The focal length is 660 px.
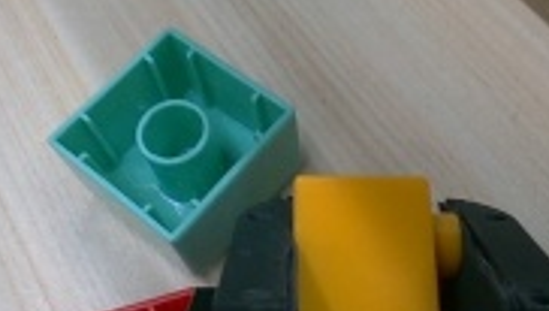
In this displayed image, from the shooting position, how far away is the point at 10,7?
16.5cm

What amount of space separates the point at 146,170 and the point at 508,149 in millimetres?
73

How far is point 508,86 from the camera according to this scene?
0.139 m

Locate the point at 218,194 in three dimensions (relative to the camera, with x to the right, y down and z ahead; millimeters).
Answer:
(-9, 7, 109)

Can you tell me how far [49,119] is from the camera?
0.485ft

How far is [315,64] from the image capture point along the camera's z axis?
0.482 ft

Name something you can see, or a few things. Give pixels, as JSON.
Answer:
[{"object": "yellow brick", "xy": [366, 291]}]

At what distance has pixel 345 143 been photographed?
0.136m

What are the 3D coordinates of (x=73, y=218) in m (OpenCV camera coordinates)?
(-0.041, 0.013, 0.135)

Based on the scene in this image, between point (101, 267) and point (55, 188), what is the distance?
0.021 meters

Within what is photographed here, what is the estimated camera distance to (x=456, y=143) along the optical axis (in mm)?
134

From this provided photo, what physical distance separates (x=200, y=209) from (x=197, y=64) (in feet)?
0.106

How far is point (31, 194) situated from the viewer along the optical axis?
0.456ft

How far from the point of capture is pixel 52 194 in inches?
5.45
